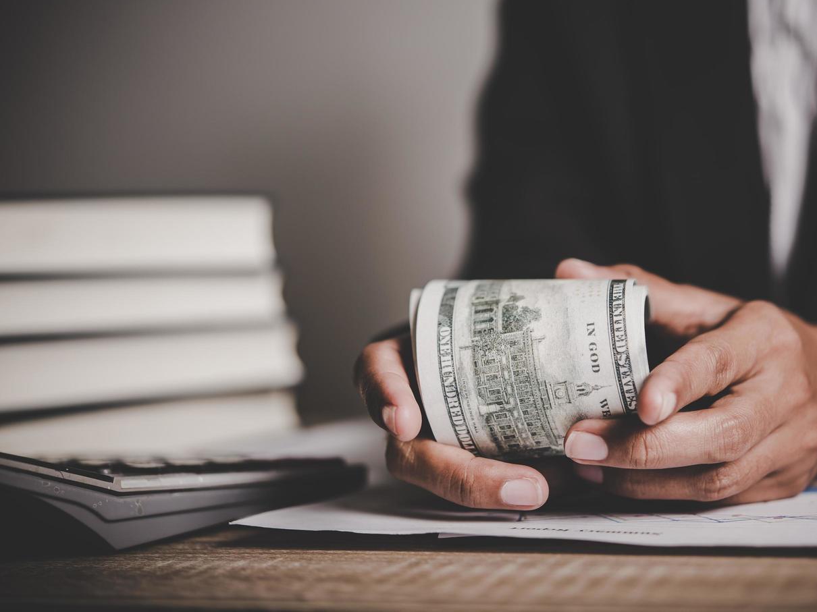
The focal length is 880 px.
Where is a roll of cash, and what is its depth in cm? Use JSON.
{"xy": [524, 358], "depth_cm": 25.1}
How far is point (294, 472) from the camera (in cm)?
29.2
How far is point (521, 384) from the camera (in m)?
0.252
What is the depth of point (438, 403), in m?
0.257
